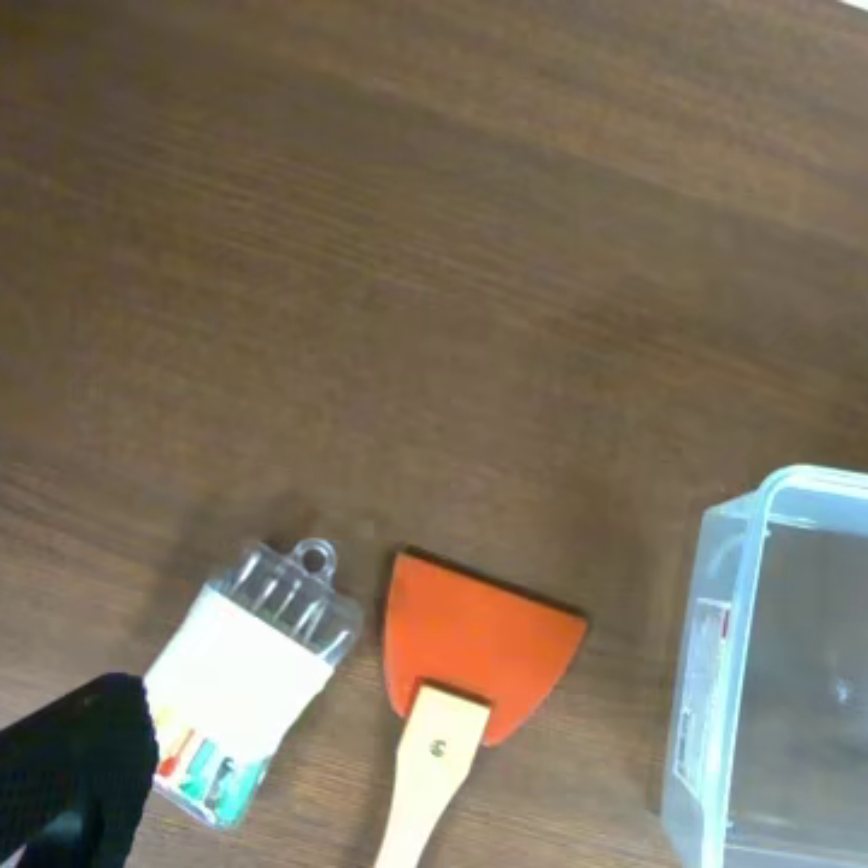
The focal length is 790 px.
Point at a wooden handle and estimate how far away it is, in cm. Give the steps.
Pixel: (444, 726)
Endpoints: (395, 773), (452, 794)
Apparent size = √((452 − 395)² + (794 − 773)²) = 61 px
Physical size ≈ 2.7 cm
Distance = focal length × physical size ÷ apparent size = 790 × 2.7 ÷ 61 = 35.0 cm
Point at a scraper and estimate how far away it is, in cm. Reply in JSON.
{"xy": [483, 642], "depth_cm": 37.0}
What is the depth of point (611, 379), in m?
0.406
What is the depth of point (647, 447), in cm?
40.3
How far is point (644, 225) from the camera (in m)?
0.421
